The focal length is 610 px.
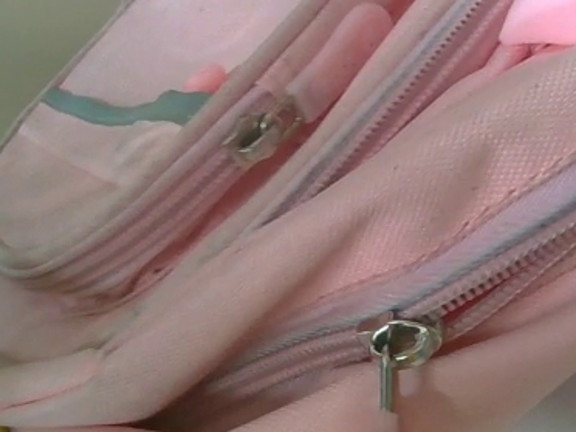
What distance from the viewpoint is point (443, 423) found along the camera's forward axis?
3.85 inches

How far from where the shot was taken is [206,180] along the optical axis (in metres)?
0.129

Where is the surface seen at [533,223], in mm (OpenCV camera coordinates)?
(36, 1, 87)

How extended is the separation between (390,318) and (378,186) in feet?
0.067

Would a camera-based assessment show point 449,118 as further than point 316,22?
No

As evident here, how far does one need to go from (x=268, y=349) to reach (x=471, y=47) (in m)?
0.065

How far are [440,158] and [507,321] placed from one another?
3.1 cm

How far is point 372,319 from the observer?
9.5 centimetres

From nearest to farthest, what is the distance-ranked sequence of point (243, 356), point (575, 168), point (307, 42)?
point (575, 168), point (243, 356), point (307, 42)

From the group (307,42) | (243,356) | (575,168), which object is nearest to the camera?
(575,168)

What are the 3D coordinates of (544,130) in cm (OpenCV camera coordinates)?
(3.7, -1.2, 8.6)

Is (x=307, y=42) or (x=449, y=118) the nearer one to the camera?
(x=449, y=118)

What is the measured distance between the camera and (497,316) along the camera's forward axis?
98mm

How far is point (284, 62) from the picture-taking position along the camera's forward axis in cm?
12.7

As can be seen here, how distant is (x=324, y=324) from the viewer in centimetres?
9.8

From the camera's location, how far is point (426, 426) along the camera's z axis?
0.320 ft

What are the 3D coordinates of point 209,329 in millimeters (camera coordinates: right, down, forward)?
(-12, 18, 100)

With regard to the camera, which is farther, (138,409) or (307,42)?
(307,42)

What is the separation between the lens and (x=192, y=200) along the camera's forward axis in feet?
0.431

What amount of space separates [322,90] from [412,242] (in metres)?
0.048

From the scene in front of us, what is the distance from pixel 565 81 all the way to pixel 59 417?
101 millimetres

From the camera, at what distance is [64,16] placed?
0.516m
